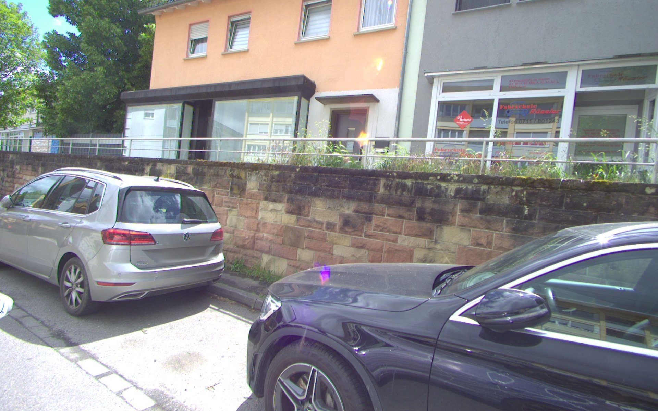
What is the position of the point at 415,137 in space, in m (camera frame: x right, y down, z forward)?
(1.13, -0.99, 4.49)

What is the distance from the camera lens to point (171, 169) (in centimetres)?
693

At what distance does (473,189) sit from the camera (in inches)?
157

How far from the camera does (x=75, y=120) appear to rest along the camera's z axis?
1450cm

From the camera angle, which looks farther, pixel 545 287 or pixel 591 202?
pixel 591 202

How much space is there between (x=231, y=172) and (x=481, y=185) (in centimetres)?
414

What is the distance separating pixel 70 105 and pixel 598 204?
17.3 m

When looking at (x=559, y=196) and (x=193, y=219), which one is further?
(x=193, y=219)

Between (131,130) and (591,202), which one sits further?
(131,130)

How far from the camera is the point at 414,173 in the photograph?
4323mm

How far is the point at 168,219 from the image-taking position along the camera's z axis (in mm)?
3898

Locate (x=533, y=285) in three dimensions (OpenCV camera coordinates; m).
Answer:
(1.64, 0.55, 2.72)

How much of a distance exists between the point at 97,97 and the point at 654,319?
17.4 meters

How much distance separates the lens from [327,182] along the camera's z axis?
4974mm

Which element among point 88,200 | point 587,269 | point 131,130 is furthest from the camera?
point 131,130

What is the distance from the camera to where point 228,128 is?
1155 cm

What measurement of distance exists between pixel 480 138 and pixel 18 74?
988 inches

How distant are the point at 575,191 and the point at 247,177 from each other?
4625mm

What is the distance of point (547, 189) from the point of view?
11.8ft

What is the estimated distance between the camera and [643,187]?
10.7 feet

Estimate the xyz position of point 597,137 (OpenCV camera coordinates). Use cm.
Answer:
(278, -77, 351)

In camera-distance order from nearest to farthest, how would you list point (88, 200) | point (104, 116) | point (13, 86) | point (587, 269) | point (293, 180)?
1. point (587, 269)
2. point (88, 200)
3. point (293, 180)
4. point (104, 116)
5. point (13, 86)

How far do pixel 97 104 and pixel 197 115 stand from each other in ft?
23.1
